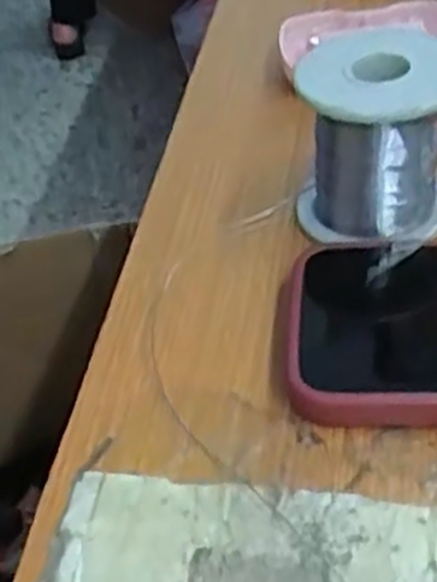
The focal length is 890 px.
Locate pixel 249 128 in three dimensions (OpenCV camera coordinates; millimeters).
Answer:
(14, -76, 442)

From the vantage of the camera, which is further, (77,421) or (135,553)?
(77,421)

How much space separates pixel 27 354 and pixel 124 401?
554mm

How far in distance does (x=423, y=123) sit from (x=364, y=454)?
0.13 metres

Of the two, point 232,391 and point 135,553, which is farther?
point 232,391

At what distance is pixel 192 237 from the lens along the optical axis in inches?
14.74

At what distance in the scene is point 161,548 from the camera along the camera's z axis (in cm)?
26.6

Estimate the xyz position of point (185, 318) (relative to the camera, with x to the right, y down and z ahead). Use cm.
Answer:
(-1.3, 1.1, 34.2)

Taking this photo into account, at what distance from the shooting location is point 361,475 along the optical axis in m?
0.28

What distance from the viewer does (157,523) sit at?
0.897 ft

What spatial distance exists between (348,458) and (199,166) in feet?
0.56

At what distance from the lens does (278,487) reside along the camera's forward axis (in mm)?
283

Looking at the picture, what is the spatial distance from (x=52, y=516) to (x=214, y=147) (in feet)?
0.67

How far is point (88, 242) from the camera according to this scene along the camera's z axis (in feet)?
2.64

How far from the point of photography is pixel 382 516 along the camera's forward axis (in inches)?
10.62

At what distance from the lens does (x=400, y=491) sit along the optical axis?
0.28m

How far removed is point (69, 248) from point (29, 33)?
1.61 meters

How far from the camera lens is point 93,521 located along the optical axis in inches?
10.86

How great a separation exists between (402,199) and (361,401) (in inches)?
4.06

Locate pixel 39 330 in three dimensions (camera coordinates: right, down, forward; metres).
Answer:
(-0.171, 0.038, 0.841)
